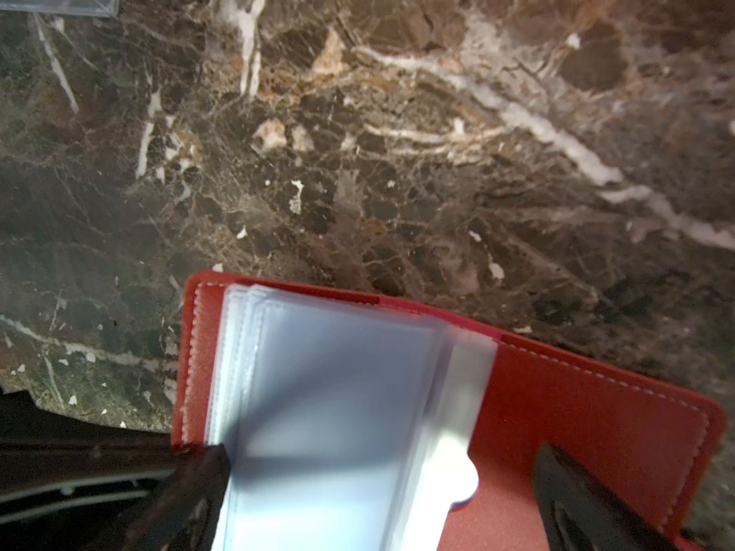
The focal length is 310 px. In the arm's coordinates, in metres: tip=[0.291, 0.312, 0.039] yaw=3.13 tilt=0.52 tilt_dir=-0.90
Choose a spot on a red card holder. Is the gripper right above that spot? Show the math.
Red card holder: pixel (640, 429)
Where the gripper would land: (381, 454)
Offset right in the picture ≈ 0.071 m
Offset up in the picture ≈ 0.014 m
Picture right, in the arm's axes = (cos(yaw), sin(yaw)) = (cos(3.13), sin(3.13)) = (-1.000, 0.012)
Picture up, in the arm's axes = (-sin(yaw), cos(yaw)) = (-0.012, -1.000)
Move = offset right * picture right + offset up * picture up = 0.071 * (-1.000, 0.012) + 0.014 * (-0.012, -1.000) = (-0.071, -0.013) m
Target = tip + move = (0.291, 0.312) + (-0.071, -0.013) = (0.220, 0.299) m
Length of the move = sqrt((-0.071)^2 + (-0.013)^2) = 0.072 m
Lined up (within 0.02 m)? 0.072 >= 0.02, so no
